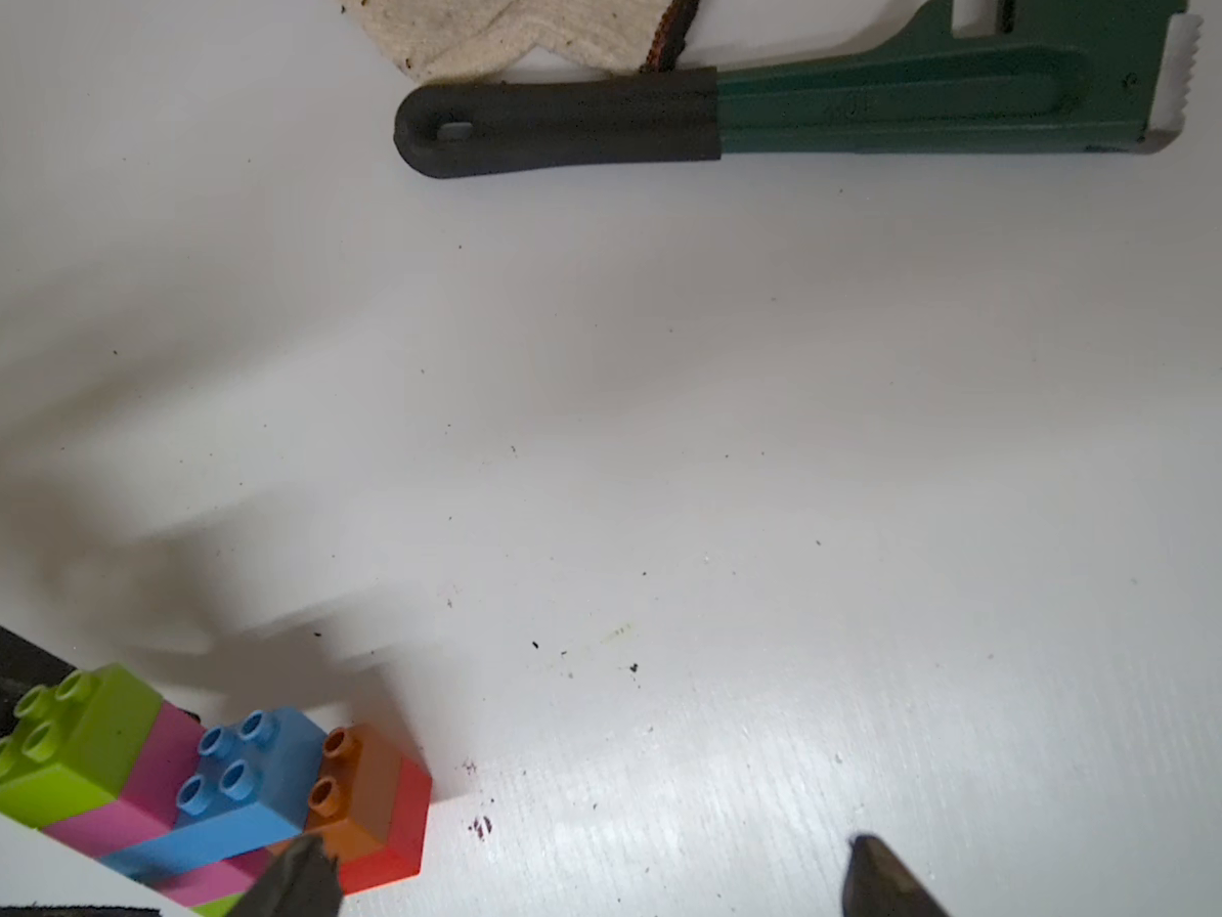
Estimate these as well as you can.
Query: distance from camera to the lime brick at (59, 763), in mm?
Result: 186mm.
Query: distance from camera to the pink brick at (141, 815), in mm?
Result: 198mm.
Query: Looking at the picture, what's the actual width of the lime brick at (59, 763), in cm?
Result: 3.9cm.
